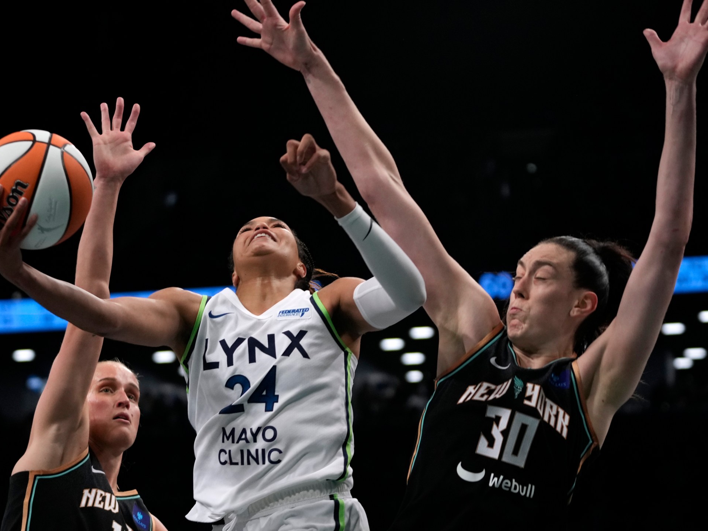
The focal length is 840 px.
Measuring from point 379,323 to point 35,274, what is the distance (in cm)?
123

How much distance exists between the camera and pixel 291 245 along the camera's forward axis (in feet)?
12.0

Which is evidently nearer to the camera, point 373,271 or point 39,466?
point 373,271

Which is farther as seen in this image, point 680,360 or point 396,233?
point 680,360

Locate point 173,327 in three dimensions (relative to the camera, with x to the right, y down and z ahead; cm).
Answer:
(-71, 24, 329)

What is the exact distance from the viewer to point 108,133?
3.83 metres

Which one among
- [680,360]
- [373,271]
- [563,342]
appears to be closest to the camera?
[373,271]

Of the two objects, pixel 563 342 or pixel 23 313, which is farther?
pixel 23 313

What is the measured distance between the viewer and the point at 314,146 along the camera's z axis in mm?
2667

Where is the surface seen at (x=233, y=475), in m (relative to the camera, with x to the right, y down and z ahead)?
(-0.45, 0.78, 3.10)

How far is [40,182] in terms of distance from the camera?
2891mm

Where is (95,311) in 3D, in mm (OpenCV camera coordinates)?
(-896, 159, 2871)

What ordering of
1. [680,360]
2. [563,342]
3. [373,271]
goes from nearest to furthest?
[373,271] → [563,342] → [680,360]

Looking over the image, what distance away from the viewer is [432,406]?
124 inches

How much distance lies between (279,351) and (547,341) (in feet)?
3.54

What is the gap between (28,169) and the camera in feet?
9.48

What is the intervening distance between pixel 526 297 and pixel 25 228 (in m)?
1.92

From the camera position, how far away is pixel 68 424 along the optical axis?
12.5 ft

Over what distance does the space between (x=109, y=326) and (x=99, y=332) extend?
5cm

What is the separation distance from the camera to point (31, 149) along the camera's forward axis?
298 cm

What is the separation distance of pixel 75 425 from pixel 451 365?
1.82 metres

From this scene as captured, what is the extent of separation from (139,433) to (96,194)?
13.2m

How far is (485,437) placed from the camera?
2.99 meters
